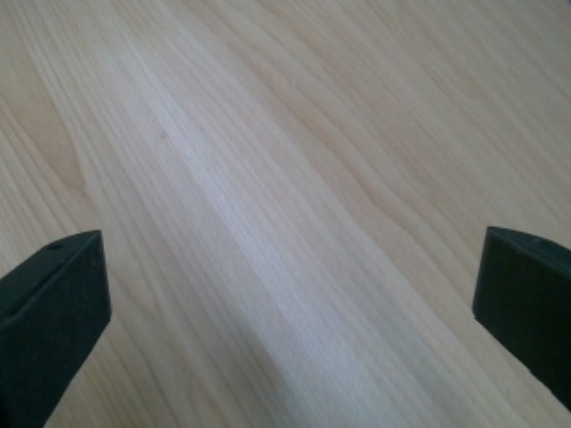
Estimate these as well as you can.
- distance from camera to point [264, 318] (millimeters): 137
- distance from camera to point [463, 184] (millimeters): 213
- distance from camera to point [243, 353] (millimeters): 129
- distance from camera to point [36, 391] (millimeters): 58
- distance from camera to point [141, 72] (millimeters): 159
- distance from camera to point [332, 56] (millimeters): 215
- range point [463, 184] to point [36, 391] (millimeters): 209
